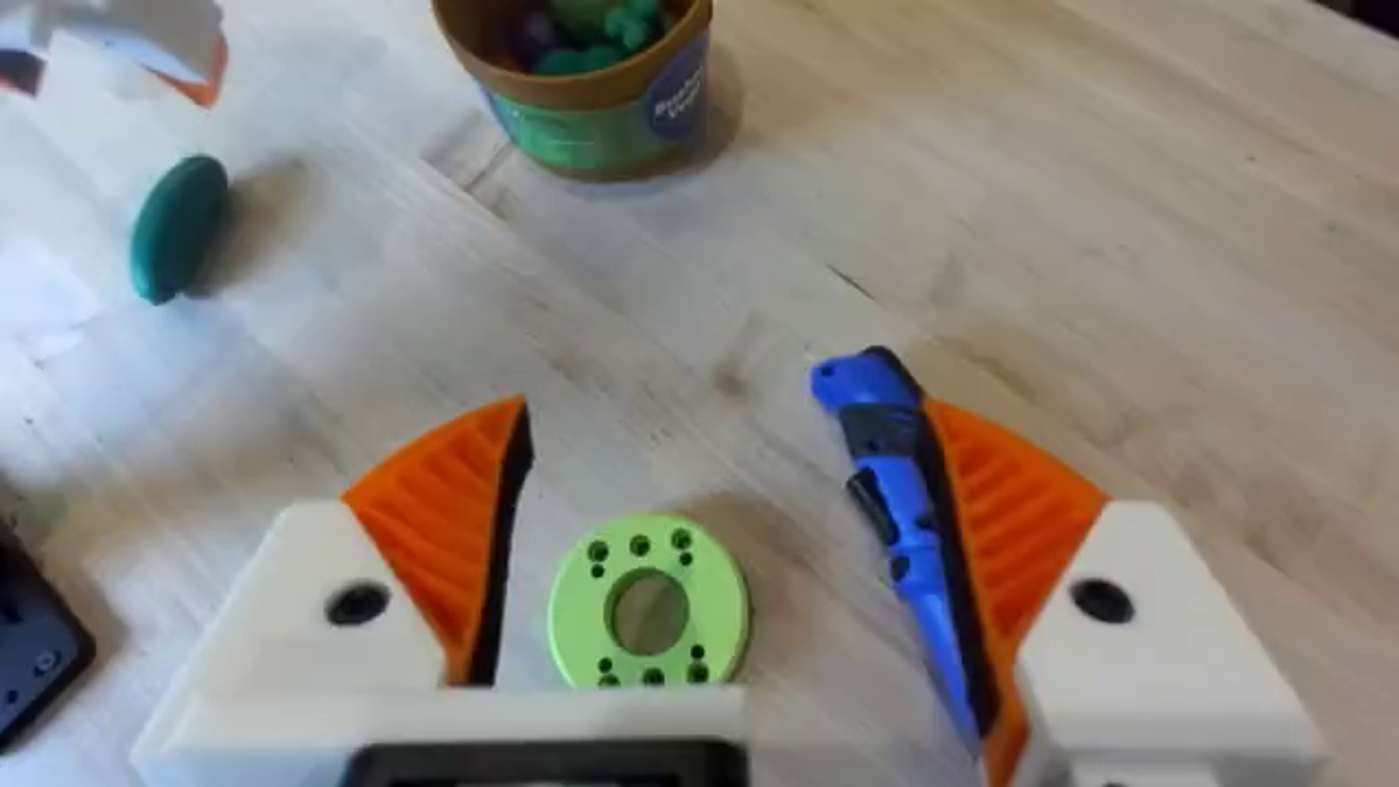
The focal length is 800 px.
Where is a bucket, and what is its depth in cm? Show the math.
Position in the image: (600, 123)
Edge pixels: (484, 89), (704, 89)
Apparent span = 704 − 484 = 220 px
Real span ≈ 11.5 cm
Distance from the camera = focal length × real span ÷ apparent span = 800 × 11.5 ÷ 220 = 41.8 cm
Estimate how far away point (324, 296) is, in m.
0.448
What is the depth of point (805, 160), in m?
0.458
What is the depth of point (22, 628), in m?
0.382
